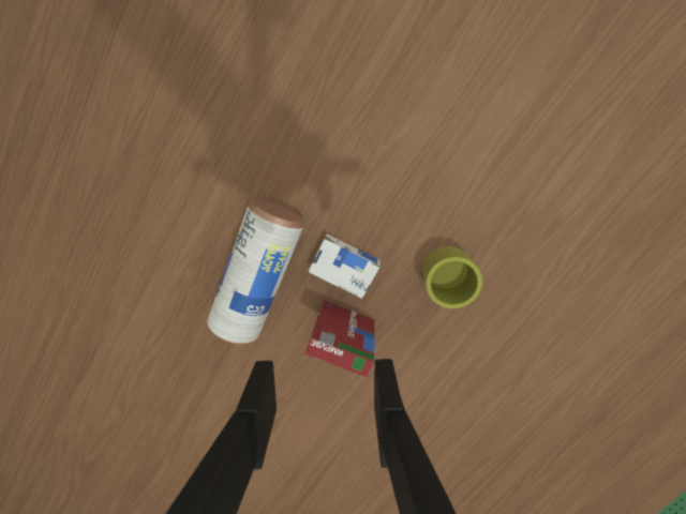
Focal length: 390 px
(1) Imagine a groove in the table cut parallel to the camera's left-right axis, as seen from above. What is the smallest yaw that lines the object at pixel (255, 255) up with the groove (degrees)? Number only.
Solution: 67
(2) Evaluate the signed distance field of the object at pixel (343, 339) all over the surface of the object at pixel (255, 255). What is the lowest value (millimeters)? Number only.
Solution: 46
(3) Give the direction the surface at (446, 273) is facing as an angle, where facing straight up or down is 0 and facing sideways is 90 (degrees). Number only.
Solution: 0
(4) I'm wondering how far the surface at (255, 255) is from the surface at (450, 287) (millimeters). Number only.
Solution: 190
